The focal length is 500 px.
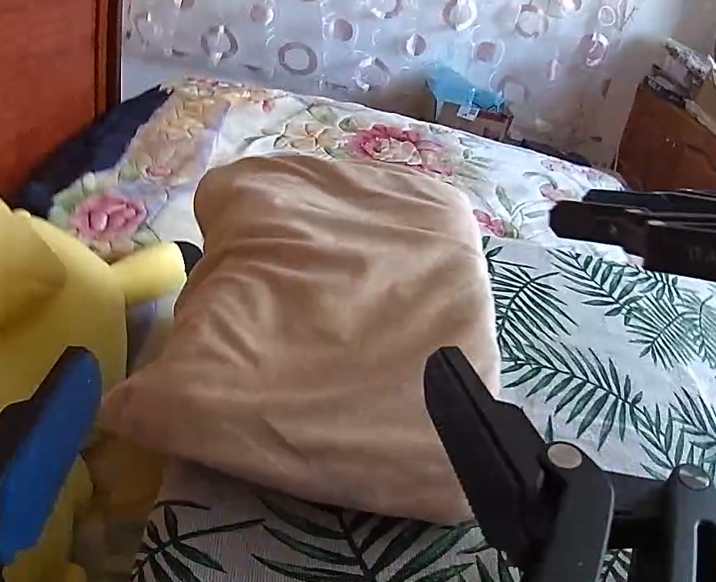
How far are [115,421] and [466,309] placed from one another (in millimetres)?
161

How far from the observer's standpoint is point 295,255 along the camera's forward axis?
22.9 centimetres

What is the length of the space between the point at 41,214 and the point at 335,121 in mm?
791

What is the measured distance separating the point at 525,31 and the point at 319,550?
6.695 feet

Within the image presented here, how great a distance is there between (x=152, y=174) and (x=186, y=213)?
0.418ft

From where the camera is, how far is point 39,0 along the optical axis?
1.961ft

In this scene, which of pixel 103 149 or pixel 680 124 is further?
pixel 680 124

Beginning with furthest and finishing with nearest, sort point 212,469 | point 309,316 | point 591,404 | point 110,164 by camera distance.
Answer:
point 110,164 → point 591,404 → point 309,316 → point 212,469

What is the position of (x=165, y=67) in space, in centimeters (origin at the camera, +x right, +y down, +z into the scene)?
(-76.3, -90.8, 177.6)

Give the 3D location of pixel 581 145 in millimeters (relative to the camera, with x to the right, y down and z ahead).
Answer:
(1021, -600, 2003)

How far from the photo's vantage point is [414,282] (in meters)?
0.237

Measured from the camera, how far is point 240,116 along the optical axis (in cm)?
104.1

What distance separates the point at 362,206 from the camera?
11.04 inches

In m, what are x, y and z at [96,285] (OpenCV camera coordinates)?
(-0.215, -0.001, 0.374)

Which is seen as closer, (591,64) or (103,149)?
(103,149)

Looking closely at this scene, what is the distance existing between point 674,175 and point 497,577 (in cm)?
201.3

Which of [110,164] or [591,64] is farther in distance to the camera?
[591,64]

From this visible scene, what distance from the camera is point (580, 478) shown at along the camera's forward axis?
0.253 feet

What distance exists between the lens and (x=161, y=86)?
1.095 m

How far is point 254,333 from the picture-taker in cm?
19.2

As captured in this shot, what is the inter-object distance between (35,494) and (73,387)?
0.028 meters

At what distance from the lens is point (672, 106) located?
1672 mm

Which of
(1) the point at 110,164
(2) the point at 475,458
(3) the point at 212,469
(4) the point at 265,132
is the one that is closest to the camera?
(2) the point at 475,458
